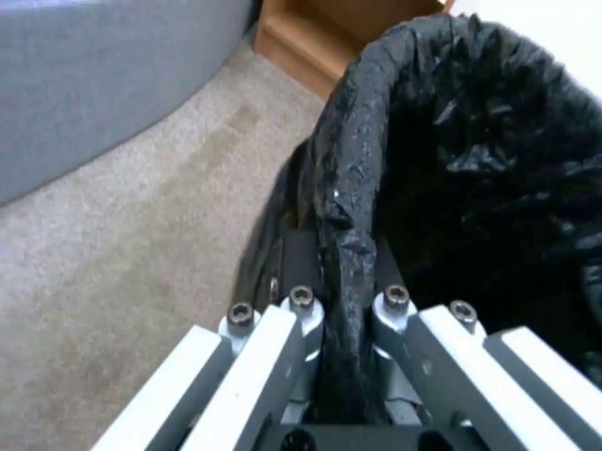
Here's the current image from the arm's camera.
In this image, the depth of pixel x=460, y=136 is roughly 0.196 metres.
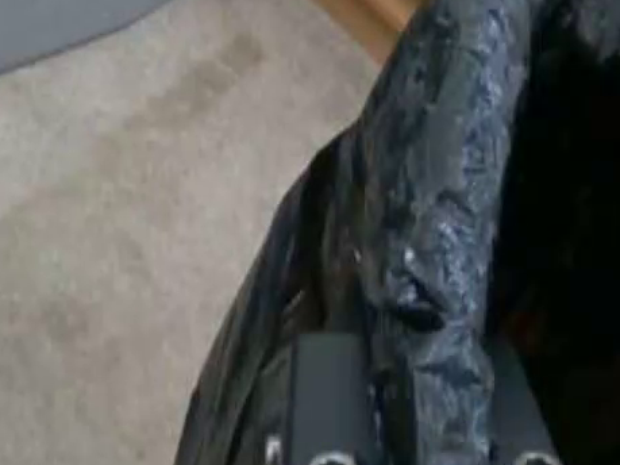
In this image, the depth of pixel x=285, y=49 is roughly 0.980 metres.
